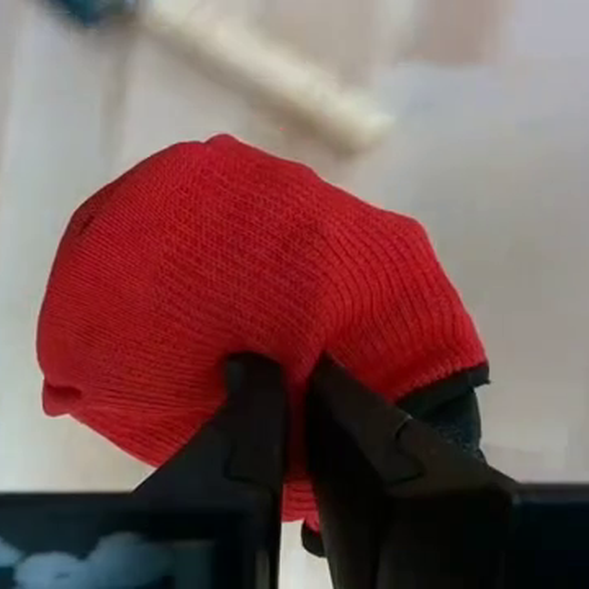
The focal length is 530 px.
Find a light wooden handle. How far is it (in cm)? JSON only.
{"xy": [274, 74], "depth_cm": 19.1}
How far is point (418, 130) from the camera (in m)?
0.185
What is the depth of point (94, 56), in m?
0.199
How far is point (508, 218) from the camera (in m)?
0.180
